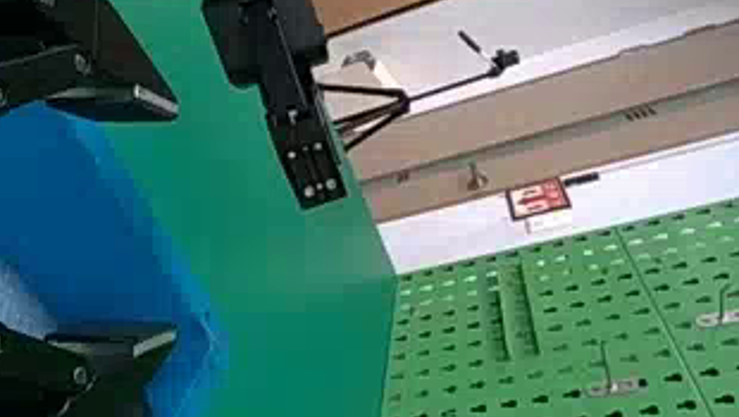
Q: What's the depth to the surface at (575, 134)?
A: 1.82 m.
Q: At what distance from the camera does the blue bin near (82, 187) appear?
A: 0.30 m.
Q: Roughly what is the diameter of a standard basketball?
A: About 24 centimetres
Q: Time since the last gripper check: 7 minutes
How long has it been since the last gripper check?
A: It has been 7 minutes since the last gripper check.
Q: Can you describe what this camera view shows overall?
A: Black gripper fingers reach in from the left beside a bright blue object, over a smooth green surface. Another black device and a tripod are near the top, and a green perforated panel with metal hooks is at the lower right. A pale wall with a small red and white sign is in the background.
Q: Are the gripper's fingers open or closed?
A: The gripper's fingers are open.
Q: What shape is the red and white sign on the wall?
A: Rectangular
